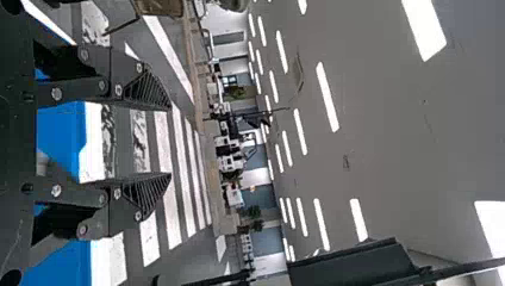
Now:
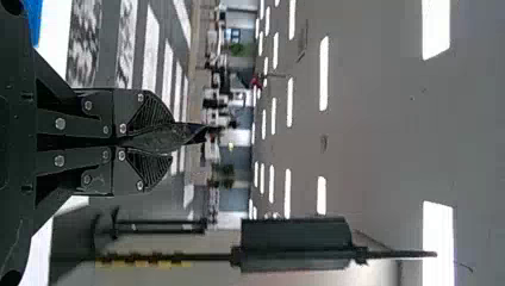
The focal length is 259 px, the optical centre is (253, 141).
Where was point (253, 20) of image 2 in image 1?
[245, 64]
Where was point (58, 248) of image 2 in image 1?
out of view
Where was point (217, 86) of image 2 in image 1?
[226, 132]
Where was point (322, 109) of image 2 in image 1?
[334, 130]
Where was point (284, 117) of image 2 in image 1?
[297, 146]
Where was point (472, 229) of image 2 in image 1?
out of view
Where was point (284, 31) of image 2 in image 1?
[277, 67]
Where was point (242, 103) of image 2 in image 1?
[253, 142]
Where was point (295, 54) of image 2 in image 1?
[294, 85]
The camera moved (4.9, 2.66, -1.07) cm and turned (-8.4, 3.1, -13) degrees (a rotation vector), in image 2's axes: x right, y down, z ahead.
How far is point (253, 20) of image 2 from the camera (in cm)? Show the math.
Match in image 1: (245, 64)
Lens distortion: small
With the camera's turn undone = (245, 64) rotated by (8.4, -3.1, 13) degrees = (253, 19)
Parallax in y = 19 − 20 = -1 px, too small to triangulate
Depth ≈ 1011.7 cm
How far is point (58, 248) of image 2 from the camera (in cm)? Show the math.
Match in image 1: out of view, so can't triangulate
Depth ≈ 157.8 cm
